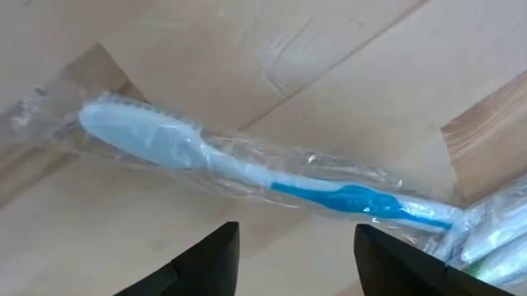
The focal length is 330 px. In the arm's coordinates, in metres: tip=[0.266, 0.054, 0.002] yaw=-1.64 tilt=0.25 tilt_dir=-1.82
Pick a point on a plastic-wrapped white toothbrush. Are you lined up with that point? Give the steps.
Plastic-wrapped white toothbrush: at (247, 170)
Where the gripper would land: (286, 215)
Error right in the image ~ -0.014 m
Error up in the image ~ 0.019 m
Image right, in the arm's axes = (cos(yaw), sin(yaw)) = (cos(-1.64), sin(-1.64)) = (-0.069, -0.998)
Image up, in the arm's axes = (-sin(yaw), cos(yaw)) = (0.998, -0.069)
Move = error right * image right + error up * image up = -0.014 * (-0.069, -0.998) + 0.019 * (0.998, -0.069) = (0.020, 0.013) m
New position = tip + move = (0.266, 0.054) + (0.020, 0.013) = (0.286, 0.067) m
Distance to move = sqrt(0.020**2 + 0.013**2) = 0.024 m
Lined up (within 0.02 m)? 0.024 >= 0.02, so no
